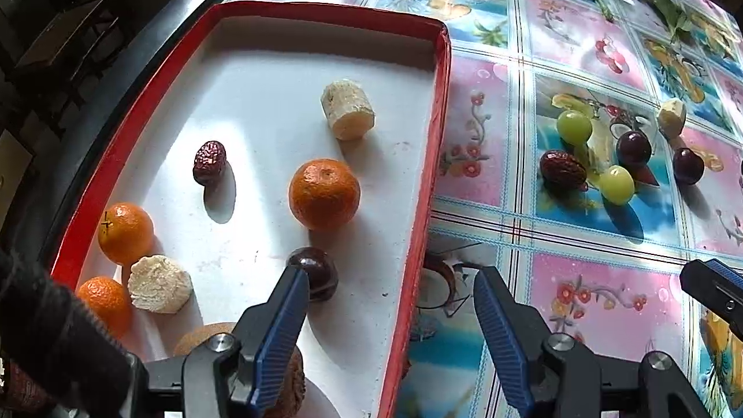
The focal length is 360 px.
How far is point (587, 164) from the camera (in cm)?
22.2
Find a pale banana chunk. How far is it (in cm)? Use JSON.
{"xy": [345, 103], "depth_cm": 20.1}
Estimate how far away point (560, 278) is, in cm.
18.3
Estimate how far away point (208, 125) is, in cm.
22.3
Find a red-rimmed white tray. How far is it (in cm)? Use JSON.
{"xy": [249, 72], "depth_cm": 24.9}
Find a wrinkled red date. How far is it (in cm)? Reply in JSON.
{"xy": [210, 156], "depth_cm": 18.9}
